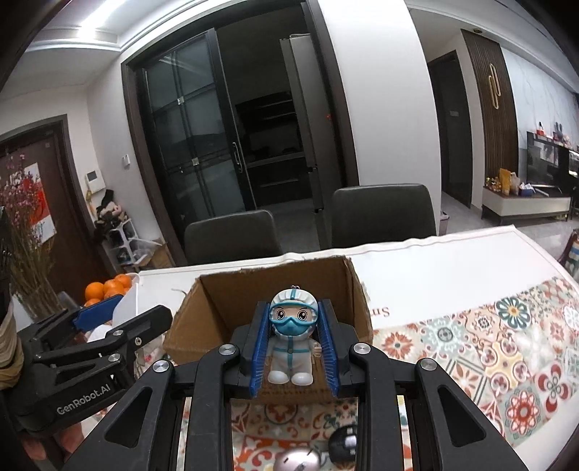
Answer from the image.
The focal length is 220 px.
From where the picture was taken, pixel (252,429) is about twenty-three centimetres away.
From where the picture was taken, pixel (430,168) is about one hundred seventeen centimetres away.
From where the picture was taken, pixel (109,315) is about fourteen centimetres away.
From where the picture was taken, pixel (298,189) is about three hundred twenty-two centimetres away.
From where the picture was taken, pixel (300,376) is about eleven centimetres away.
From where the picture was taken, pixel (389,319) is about thirty-six centimetres away.
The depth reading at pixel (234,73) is two hundred thirty-nine centimetres.
